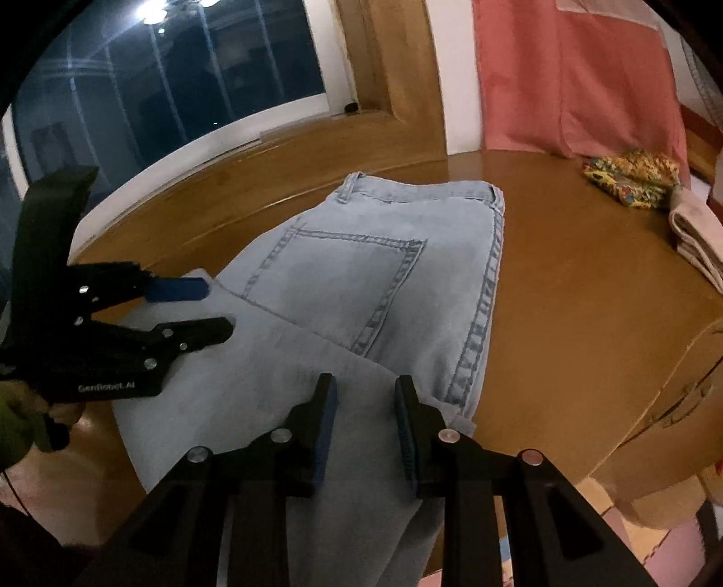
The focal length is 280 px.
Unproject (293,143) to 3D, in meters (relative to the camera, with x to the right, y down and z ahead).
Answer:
(-0.094, -0.220, 0.324)

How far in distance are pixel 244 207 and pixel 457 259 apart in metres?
0.32

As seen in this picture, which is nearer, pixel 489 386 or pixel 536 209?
pixel 489 386

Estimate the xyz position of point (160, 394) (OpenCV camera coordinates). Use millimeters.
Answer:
(-114, 50, 120)

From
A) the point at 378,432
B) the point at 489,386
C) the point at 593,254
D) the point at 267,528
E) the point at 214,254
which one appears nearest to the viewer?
the point at 267,528

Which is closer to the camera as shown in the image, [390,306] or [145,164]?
[390,306]

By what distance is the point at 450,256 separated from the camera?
163mm

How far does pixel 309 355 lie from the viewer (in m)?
0.13

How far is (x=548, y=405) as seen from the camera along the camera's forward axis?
4.87 inches

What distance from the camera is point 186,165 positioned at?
34.9 cm

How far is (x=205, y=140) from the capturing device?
0.34 metres

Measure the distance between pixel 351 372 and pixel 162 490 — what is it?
3.67 inches

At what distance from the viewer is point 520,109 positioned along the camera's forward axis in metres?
0.38

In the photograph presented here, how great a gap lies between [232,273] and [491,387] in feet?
0.63

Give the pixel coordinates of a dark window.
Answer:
(172, 86)

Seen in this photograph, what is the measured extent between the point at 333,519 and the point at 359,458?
2.7cm

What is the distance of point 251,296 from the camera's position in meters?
0.17

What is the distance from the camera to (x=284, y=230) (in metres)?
0.21
